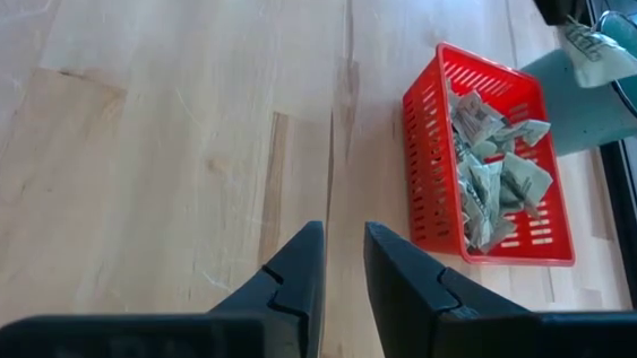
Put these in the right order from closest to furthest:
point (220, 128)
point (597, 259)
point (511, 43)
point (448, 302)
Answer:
point (448, 302)
point (220, 128)
point (597, 259)
point (511, 43)

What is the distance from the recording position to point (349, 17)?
11.92 inches

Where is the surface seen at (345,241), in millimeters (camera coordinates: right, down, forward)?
(18, 41, 246)

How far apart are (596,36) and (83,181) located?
0.899ft

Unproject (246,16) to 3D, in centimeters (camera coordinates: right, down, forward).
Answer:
(-5.1, -11.4, 25.7)

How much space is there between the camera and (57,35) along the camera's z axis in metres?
0.198

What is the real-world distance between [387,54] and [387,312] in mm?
264

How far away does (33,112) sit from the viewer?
0.183m

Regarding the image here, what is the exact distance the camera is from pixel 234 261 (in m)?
0.210

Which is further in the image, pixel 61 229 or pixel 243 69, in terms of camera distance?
pixel 243 69

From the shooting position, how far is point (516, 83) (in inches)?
11.66

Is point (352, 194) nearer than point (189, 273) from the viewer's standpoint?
No

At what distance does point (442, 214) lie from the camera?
0.235 metres

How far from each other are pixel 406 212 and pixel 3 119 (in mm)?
246

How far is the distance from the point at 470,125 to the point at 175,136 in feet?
0.661

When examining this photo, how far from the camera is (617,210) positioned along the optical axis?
1.330 feet

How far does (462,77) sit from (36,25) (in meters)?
0.279

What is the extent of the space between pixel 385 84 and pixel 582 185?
0.860 ft

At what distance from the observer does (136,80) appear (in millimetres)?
211

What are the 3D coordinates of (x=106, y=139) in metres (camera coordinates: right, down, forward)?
(-0.113, -0.021, 0.196)

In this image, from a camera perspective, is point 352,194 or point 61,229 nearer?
point 61,229

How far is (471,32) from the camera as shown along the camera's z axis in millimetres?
377

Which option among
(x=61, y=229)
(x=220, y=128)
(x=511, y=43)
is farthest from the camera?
(x=511, y=43)
